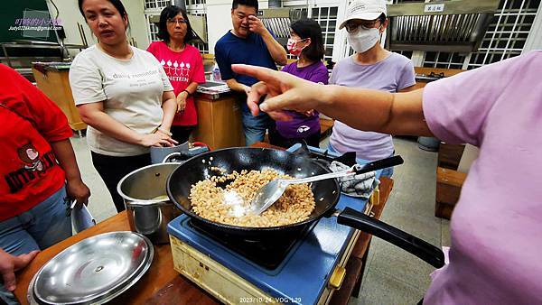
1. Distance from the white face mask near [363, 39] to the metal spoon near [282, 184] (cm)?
72.1 centimetres
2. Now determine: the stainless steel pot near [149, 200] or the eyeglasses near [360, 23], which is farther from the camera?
the eyeglasses
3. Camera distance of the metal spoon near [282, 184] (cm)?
60.1 centimetres
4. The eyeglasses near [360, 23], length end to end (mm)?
123 millimetres
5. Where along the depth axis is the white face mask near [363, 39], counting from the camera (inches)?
41.0 inches
